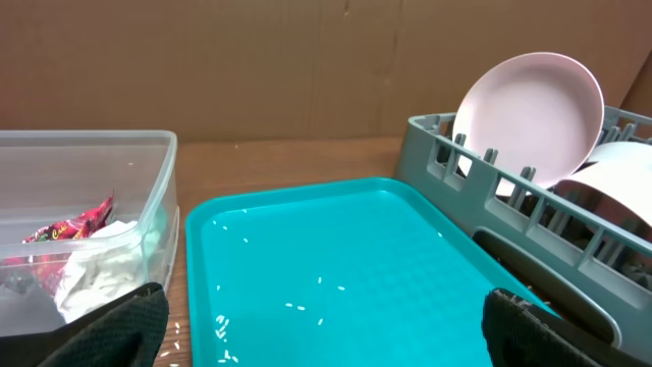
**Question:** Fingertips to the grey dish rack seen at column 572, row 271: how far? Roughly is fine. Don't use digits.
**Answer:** twelve inches

